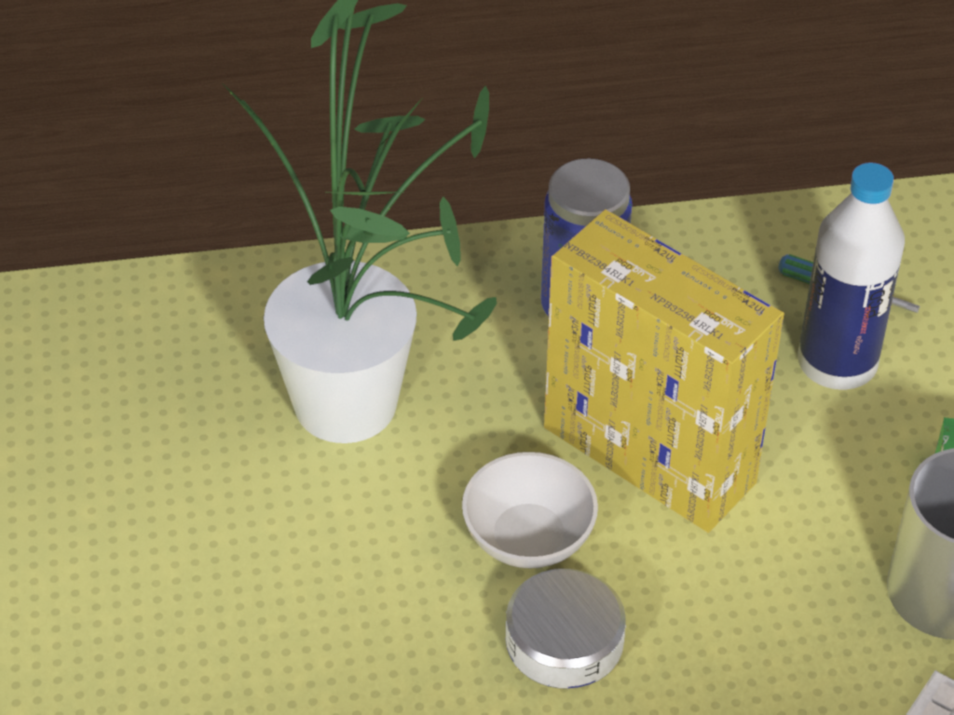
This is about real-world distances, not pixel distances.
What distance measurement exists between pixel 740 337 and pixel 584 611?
22.5 centimetres

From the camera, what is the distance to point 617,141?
3206 mm

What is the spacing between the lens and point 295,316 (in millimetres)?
1698

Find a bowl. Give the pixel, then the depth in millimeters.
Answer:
(529, 509), 1704 millimeters

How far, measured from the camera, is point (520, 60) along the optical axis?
3316 millimetres

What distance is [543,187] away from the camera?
123.75 inches

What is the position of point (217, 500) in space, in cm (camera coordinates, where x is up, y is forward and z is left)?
(-10.8, 171.3, 19.7)

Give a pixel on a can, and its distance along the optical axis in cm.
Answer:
(565, 628), 159.6 cm

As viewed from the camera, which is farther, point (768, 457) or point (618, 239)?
point (768, 457)

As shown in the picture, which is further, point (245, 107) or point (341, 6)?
point (245, 107)

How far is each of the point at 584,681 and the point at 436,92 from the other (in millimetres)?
1787

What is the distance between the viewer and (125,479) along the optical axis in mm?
1725

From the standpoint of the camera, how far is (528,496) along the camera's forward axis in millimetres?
1708

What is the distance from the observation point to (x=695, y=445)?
1.636m

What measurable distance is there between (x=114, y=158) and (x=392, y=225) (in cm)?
168.2

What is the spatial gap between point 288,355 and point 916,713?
52.0 centimetres

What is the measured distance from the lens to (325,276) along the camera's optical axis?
1581mm

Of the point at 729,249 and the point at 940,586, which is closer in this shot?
the point at 940,586

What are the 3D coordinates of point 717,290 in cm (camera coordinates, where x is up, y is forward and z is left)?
(4.8, 159.2, -17.0)
